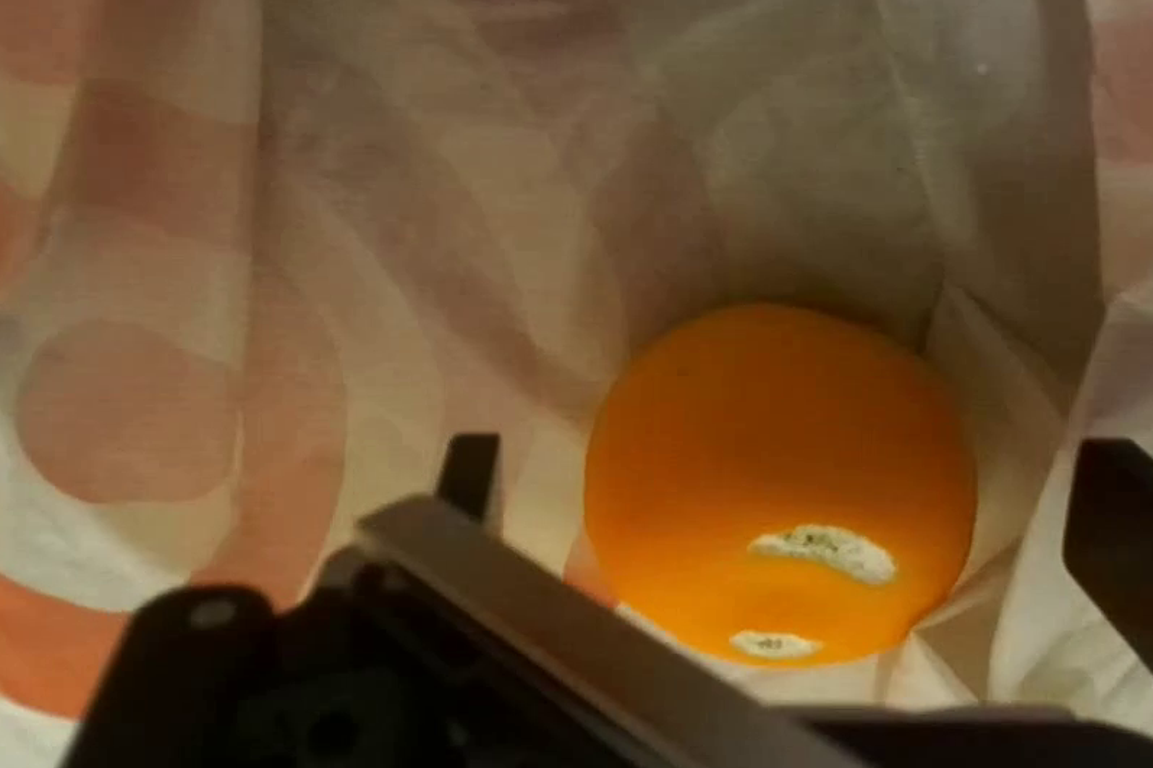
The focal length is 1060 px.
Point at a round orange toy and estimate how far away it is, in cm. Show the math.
Pixel: (780, 475)
Edges: (585, 485), (974, 485)
Apparent span = 974 - 585 = 389 px
Actual span ~ 6.1 cm
Depth = focal length * actual span / apparent span = 1060 * 6.1 / 389 = 16.6 cm
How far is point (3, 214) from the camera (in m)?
0.172
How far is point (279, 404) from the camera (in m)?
0.196
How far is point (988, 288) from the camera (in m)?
0.173
